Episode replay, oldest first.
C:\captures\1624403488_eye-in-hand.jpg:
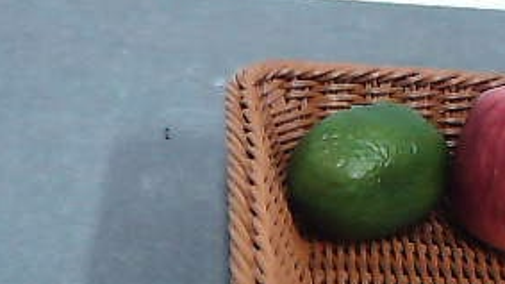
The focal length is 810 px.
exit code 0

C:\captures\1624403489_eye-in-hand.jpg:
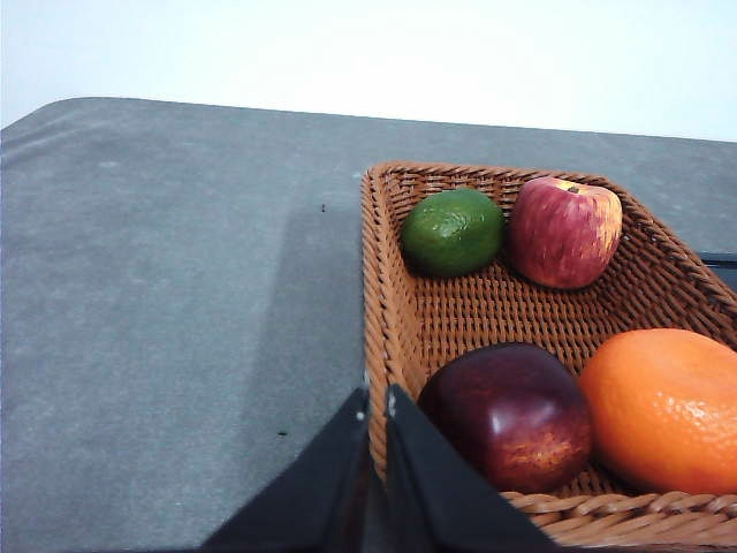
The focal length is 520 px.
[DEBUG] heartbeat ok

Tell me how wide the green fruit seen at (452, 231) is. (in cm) 7.1
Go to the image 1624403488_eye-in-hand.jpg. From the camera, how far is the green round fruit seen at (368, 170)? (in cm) 33.3
